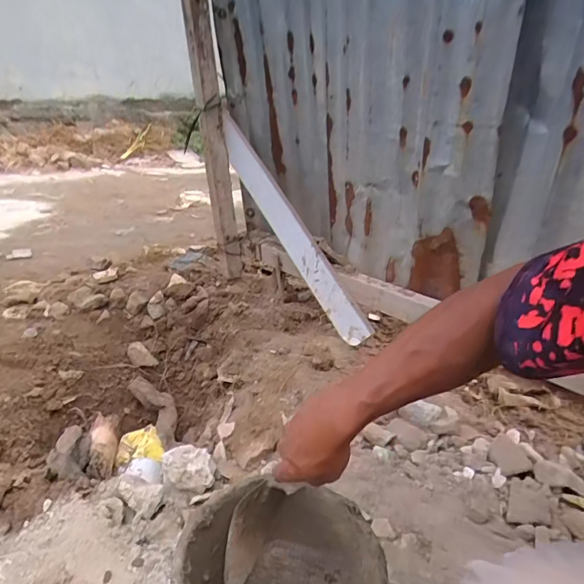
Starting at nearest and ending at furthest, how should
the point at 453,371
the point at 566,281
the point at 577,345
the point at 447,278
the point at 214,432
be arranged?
the point at 577,345
the point at 566,281
the point at 453,371
the point at 447,278
the point at 214,432

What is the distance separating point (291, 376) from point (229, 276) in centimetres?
53.2

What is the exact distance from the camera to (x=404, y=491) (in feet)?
2.508

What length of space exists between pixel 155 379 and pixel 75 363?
8.79 inches

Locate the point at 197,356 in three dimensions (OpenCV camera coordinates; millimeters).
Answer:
(-283, 191, 1286)

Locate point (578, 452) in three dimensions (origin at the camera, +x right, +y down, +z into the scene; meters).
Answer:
(0.575, 0.322, 0.866)

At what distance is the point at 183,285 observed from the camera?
4.751 feet

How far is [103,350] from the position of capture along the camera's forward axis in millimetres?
1254

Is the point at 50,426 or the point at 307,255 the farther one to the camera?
the point at 307,255

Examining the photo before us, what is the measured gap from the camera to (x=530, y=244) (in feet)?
2.580

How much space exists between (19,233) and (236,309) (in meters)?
1.860

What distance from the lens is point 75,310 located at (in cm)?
137.8

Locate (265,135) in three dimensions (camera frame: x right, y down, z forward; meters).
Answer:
(-0.083, -0.481, 1.323)

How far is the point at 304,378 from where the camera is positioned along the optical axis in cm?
109.1

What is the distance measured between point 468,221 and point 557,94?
0.822 ft

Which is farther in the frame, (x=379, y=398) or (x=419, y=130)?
(x=419, y=130)

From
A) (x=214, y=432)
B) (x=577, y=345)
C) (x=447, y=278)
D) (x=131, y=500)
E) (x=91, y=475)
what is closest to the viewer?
(x=577, y=345)

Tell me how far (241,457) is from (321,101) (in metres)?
0.892

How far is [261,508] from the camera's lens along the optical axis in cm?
55.2

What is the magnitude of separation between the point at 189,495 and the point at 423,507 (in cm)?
42.2

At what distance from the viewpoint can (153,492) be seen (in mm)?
770

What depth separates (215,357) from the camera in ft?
4.153

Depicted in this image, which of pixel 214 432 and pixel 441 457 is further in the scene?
pixel 214 432
